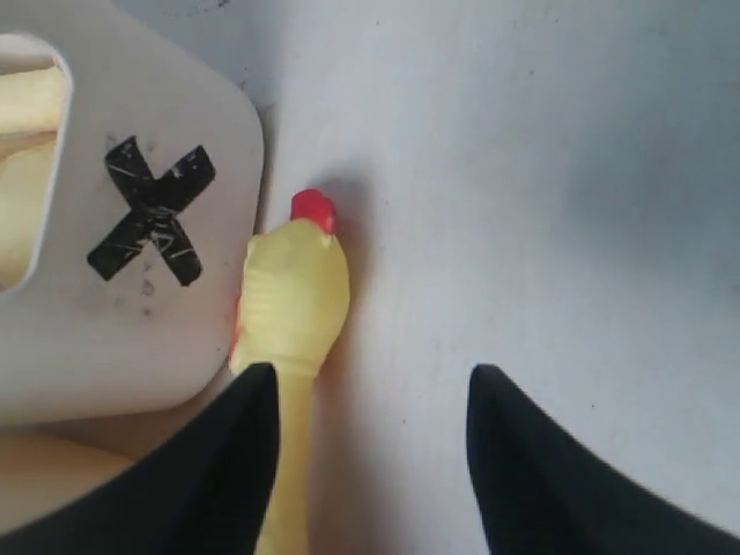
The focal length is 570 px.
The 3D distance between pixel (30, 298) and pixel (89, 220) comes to 1.2 inches.
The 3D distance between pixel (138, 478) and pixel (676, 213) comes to 5.7 inches.
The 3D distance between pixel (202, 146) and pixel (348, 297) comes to 3.4 inches.
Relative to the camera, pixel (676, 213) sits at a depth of 6.1 inches.
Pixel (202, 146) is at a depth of 8.9 inches.
